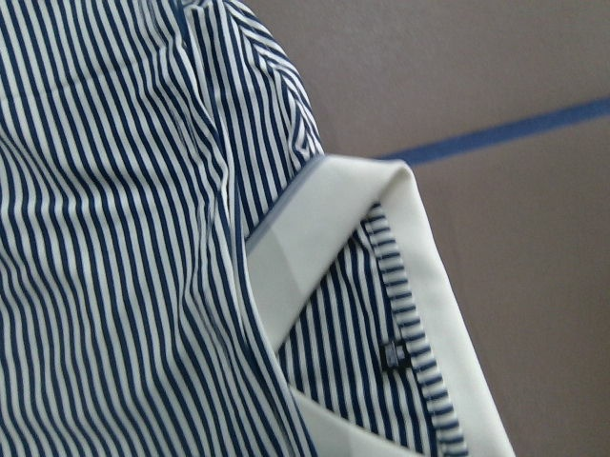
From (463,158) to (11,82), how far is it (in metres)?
0.239

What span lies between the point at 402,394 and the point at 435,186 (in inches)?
3.97

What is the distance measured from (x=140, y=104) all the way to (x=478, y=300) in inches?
7.68

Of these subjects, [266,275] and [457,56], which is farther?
[457,56]

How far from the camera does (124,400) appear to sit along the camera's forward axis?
203 millimetres

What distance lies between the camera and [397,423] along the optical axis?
0.199m

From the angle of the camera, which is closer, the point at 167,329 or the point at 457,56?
the point at 167,329

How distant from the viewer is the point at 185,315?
0.207m

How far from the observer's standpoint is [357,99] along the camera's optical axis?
230 millimetres

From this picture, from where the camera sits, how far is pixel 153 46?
232 millimetres

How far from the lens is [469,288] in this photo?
21.1cm

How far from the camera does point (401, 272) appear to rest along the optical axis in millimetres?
203

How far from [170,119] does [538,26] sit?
0.201m

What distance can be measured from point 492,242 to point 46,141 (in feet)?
0.757

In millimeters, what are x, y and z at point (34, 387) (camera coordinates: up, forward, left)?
(-77, 208, 129)

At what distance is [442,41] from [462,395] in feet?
0.584

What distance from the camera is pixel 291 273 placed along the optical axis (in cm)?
20.9

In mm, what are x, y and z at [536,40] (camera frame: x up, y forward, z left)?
(99, 232, -121)

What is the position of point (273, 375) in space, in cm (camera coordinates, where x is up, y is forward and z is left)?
(-6.7, 19.9, 1.5)

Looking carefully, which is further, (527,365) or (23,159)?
(23,159)

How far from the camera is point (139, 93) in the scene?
0.227 metres
